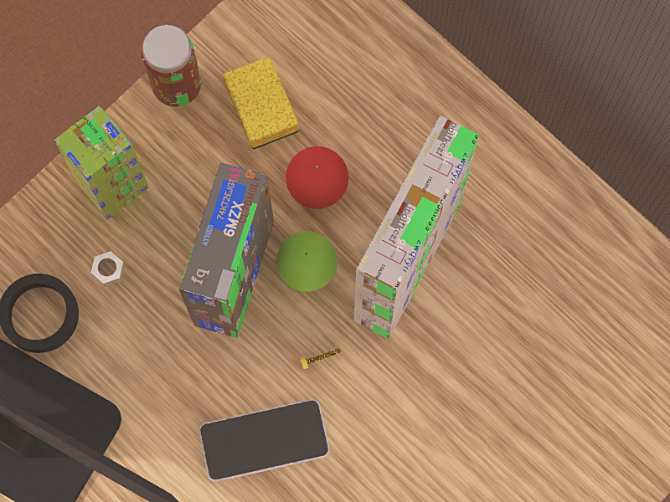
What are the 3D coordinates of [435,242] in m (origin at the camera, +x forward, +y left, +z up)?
(2.040, -0.127, 0.011)

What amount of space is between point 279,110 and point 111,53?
2.972ft

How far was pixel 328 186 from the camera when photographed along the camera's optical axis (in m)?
2.08

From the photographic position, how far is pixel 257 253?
2.06 meters

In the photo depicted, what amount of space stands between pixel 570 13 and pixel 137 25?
113.1 cm

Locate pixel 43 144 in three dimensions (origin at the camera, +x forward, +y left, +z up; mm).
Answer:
(2925, 532, 195)

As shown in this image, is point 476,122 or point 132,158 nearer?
point 132,158

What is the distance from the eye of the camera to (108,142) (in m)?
1.98

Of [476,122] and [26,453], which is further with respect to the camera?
[476,122]

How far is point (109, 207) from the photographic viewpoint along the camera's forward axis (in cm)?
210.8

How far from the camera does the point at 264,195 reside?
1.97 m

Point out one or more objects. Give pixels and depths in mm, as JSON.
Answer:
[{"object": "sponge", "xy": [261, 103], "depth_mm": 2150}, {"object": "box", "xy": [102, 161], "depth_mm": 1970}]

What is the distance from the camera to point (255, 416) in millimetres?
2071

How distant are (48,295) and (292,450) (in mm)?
384

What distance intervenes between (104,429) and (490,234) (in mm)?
569

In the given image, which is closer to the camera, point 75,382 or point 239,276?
point 239,276

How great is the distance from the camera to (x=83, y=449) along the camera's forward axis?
163.1cm

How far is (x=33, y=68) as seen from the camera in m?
2.96
